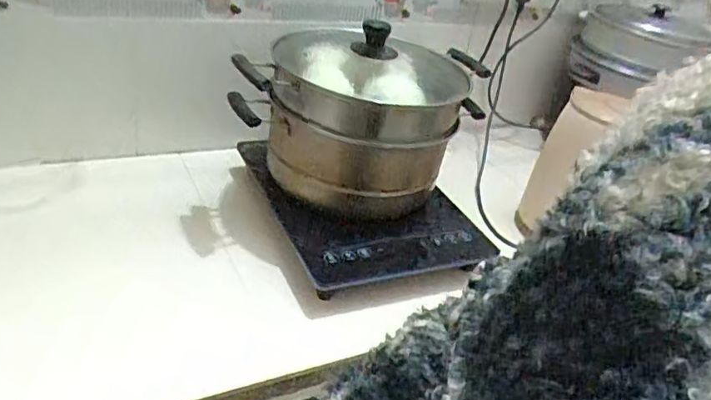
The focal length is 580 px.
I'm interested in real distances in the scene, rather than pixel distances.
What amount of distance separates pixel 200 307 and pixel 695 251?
79.5 centimetres

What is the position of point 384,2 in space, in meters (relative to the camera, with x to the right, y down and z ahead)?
(0.053, -0.364, 1.081)

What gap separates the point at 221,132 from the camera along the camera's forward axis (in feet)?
3.37

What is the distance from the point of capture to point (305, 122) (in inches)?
31.21

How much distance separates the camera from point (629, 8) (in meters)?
1.40

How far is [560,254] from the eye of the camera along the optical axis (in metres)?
0.15

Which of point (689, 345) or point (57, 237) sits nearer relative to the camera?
point (689, 345)

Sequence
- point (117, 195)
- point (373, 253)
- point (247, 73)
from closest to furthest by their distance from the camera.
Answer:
point (247, 73), point (373, 253), point (117, 195)

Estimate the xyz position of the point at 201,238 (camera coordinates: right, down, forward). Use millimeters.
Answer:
(-225, 57, 853)

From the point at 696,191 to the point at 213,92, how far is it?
0.95 m

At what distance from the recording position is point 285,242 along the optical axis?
0.82 meters

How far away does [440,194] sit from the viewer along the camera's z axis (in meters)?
0.94

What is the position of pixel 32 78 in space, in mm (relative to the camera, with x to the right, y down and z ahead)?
(-533, -200, 959)

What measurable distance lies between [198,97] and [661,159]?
935mm

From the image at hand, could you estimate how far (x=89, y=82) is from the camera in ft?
3.15

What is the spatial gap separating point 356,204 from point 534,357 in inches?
27.96

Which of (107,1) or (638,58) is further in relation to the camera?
(638,58)

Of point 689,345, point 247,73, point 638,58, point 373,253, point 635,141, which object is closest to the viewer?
point 689,345

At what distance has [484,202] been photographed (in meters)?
1.10

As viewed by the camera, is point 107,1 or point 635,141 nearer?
point 635,141

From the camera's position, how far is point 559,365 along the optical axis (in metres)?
0.14

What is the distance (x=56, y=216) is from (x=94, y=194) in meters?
0.06

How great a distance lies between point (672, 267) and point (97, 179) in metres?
0.89
